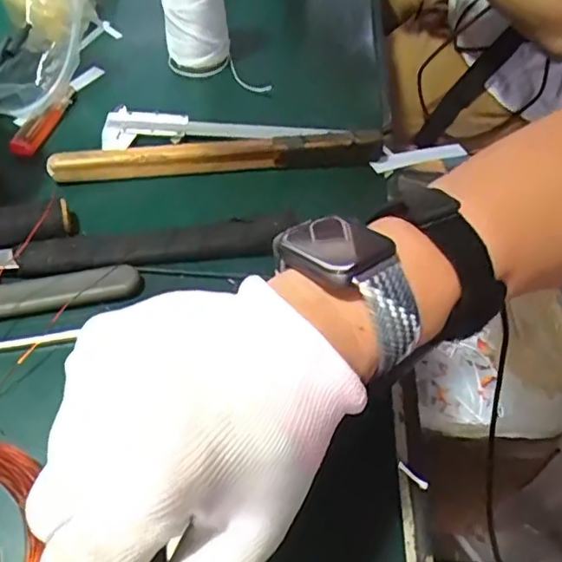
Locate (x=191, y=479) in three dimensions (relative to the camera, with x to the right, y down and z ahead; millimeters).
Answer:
(-25, 56, 164)

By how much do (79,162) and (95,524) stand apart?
0.335m

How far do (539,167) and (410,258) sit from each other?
0.108 m

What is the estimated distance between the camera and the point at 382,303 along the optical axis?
21.8 centimetres

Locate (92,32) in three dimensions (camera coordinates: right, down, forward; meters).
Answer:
(-0.199, -0.262, 0.616)

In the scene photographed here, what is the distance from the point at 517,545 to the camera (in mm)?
1061

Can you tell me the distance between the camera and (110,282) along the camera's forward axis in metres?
0.393

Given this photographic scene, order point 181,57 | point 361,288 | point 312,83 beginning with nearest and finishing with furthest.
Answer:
point 361,288 → point 181,57 → point 312,83

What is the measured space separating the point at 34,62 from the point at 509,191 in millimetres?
441

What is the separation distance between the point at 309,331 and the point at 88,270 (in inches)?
9.47

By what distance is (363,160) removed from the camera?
47.4 cm

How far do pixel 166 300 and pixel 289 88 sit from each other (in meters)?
0.565

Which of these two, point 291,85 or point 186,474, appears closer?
point 186,474

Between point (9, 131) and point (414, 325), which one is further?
point (9, 131)

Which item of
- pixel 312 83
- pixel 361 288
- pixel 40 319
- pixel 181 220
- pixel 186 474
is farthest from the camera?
pixel 312 83

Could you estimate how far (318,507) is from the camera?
0.427 m

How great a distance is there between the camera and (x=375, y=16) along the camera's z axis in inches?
24.45

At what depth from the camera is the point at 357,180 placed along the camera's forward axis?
18.76 inches

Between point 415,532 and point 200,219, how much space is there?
0.948 ft

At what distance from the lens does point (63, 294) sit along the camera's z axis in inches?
15.36

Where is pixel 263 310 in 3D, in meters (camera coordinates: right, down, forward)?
(-0.007, 0.011, 0.221)

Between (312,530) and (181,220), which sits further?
(181,220)

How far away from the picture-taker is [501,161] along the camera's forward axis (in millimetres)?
308
